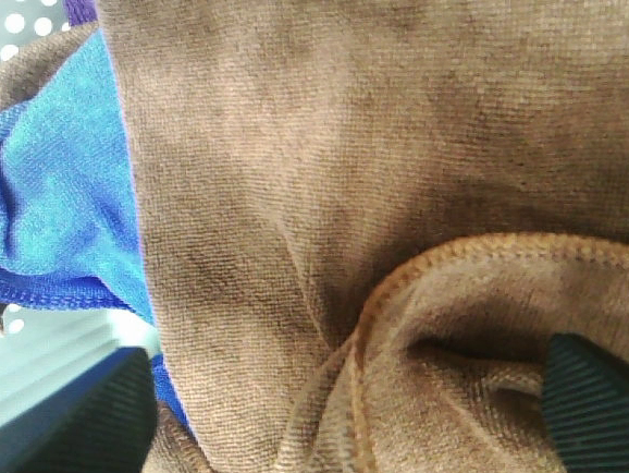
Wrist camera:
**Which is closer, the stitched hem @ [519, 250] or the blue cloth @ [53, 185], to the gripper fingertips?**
stitched hem

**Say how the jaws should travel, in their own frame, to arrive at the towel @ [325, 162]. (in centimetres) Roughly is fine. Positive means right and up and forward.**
0, 4, 4

